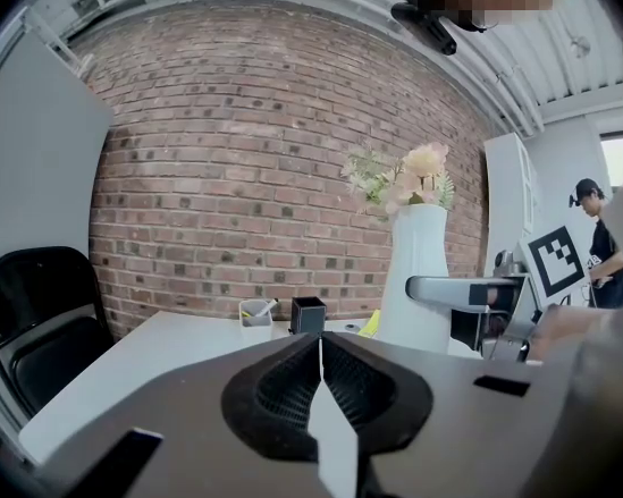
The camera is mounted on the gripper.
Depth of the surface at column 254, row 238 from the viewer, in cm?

The depth is 57.5 cm.

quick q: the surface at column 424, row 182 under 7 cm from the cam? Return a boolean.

False

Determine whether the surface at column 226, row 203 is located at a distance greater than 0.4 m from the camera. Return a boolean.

True

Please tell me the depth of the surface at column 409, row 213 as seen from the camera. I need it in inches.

Somewhere near 6.8 in.

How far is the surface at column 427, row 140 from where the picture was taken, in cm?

About 70.9 cm.

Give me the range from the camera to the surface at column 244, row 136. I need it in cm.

The surface at column 244, row 136 sits about 52.6 cm away.

